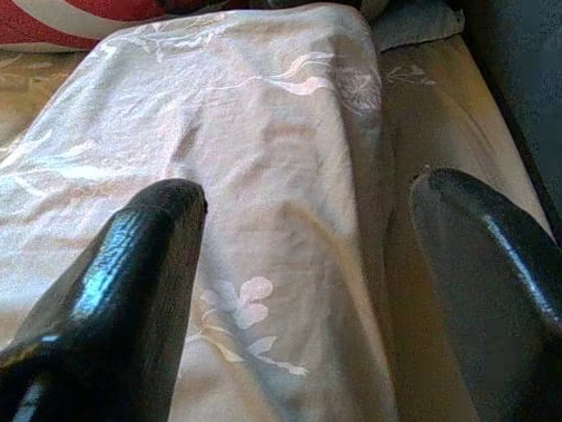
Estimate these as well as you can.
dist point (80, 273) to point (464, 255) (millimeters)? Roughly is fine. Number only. 61
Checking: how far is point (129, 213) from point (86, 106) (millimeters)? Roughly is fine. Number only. 435
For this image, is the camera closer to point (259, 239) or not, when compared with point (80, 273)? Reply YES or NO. NO
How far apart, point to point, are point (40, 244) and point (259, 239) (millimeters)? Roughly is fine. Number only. 167
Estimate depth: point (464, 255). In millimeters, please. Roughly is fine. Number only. 78
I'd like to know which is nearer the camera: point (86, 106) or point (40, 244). point (40, 244)
